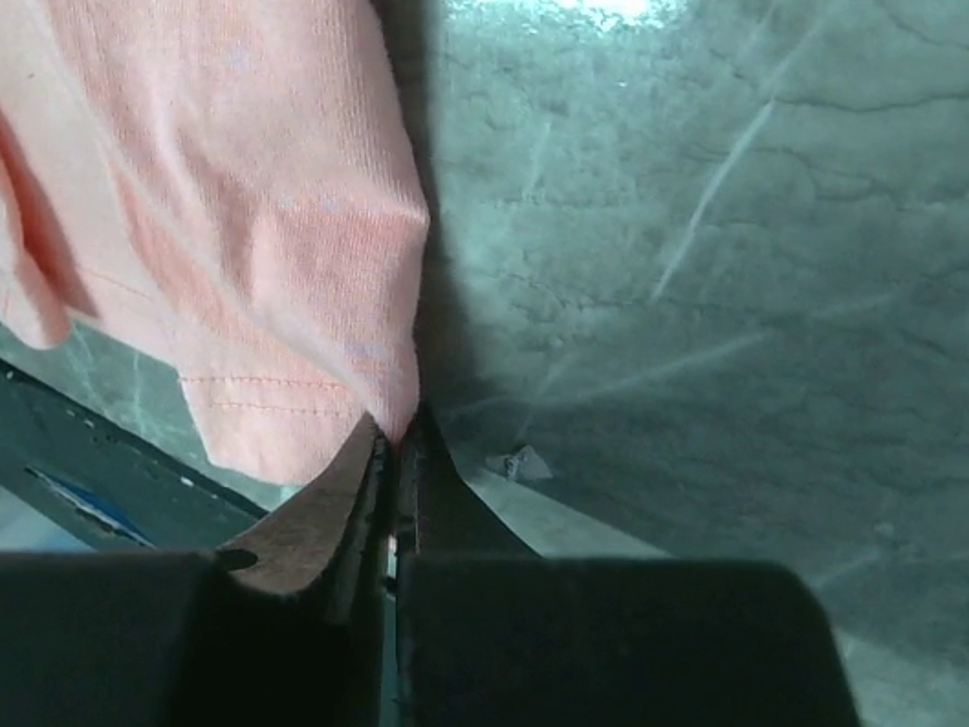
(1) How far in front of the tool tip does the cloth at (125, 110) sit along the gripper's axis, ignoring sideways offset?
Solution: about 5.2 centimeters
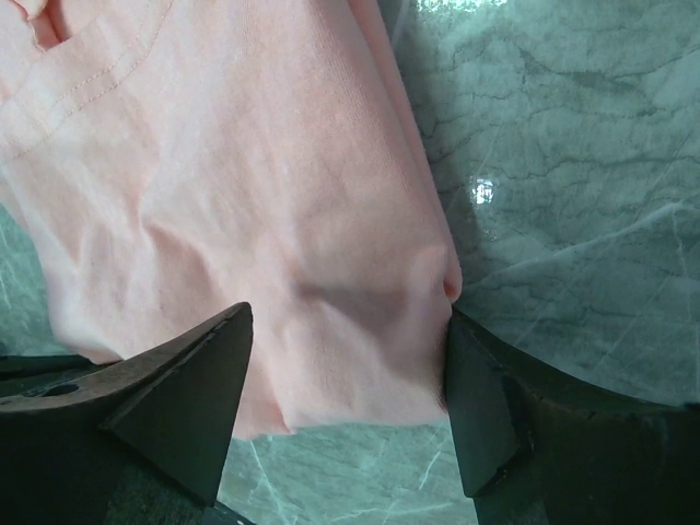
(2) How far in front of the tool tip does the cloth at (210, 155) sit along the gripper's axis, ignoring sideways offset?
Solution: about 4.6 centimeters
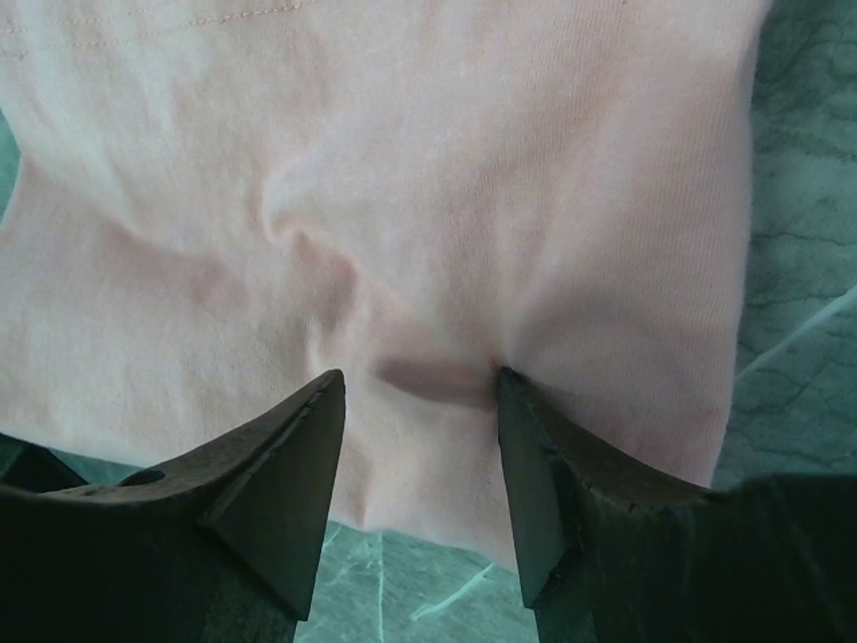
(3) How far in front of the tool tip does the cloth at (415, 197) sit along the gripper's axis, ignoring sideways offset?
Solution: about 2.7 centimeters
